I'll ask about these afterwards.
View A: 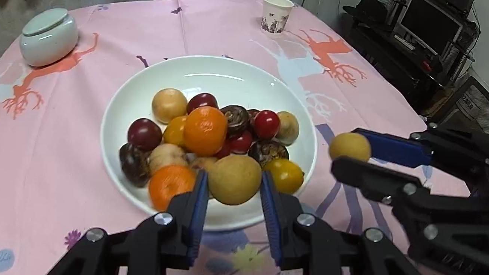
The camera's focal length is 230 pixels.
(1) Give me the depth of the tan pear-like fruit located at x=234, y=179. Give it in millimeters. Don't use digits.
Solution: One hundred seven millimetres
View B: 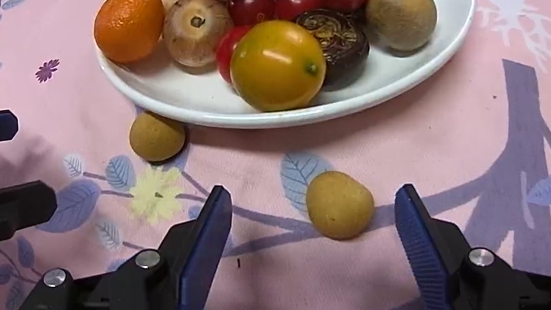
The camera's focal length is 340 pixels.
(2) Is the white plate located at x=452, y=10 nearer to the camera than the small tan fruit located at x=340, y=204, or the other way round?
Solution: The small tan fruit
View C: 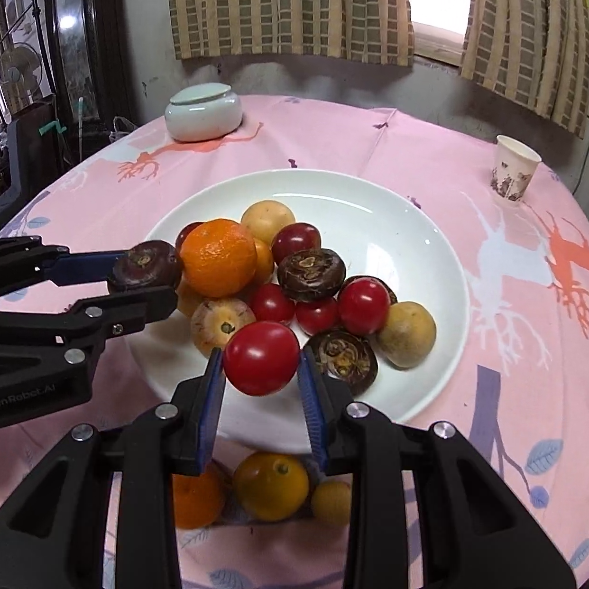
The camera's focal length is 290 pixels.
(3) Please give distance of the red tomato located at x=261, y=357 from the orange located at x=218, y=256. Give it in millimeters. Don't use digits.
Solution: Seventy-one millimetres
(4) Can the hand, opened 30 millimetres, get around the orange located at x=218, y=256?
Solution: No
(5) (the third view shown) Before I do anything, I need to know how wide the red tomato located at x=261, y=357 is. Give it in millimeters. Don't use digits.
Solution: Thirty millimetres
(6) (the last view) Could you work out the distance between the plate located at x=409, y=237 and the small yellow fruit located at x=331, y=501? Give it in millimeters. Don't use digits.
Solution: Two hundred eleven millimetres
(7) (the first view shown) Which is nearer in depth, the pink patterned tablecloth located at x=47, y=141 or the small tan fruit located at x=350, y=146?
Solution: The small tan fruit
